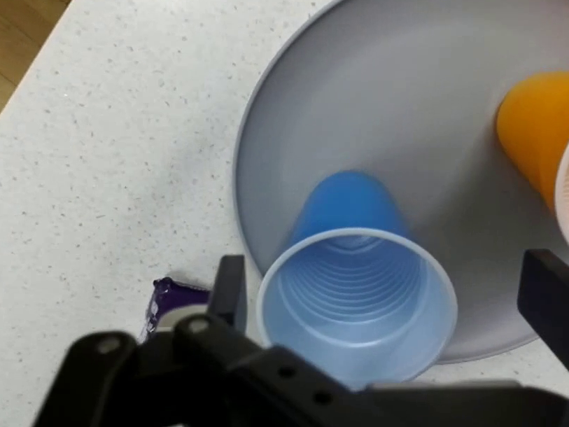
(1) Determine whether the spot at pixel (x=141, y=121) or the orange cup at (x=549, y=119) is closer to the camera.
Solution: The orange cup at (x=549, y=119).
(2) Find the depth of the spot at pixel (x=161, y=90).
Solution: 32.5 cm.
(3) What's the depth to the spot at pixel (x=217, y=17)?
Solution: 30.6 cm.
(4) From the camera's point of view, how much farther is the spot at pixel (x=488, y=149) than the spot at pixel (x=222, y=306)?
Solution: 19.8 cm.
(5) the spot at pixel (x=103, y=304) vs the spot at pixel (x=509, y=201), which is further away
Solution: The spot at pixel (x=103, y=304).
(6) Distance of the spot at pixel (x=141, y=121) relative to the orange cup at (x=549, y=119)?
Solution: 23.7 cm.
